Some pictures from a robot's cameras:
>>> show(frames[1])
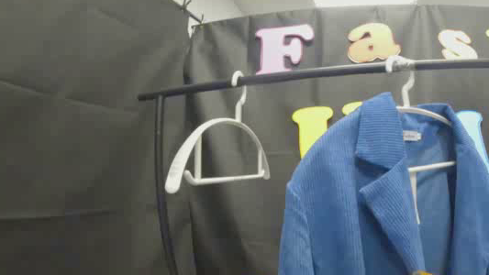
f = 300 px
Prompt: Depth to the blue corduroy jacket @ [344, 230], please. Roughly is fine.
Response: about 297 mm

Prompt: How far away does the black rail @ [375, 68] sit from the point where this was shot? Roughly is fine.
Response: about 414 mm

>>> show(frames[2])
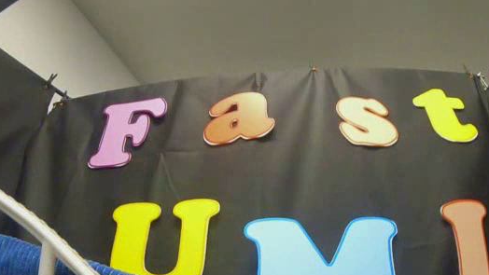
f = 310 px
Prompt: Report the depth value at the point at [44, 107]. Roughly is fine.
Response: about 1169 mm

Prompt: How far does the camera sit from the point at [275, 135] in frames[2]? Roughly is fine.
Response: about 860 mm

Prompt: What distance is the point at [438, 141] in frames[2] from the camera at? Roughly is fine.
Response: about 729 mm

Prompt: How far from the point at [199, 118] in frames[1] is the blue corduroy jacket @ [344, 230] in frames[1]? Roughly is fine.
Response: about 1048 mm

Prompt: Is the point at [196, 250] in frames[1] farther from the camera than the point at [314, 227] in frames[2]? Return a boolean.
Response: true

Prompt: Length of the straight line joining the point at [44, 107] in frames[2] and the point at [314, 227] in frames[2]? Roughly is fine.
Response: about 1284 mm

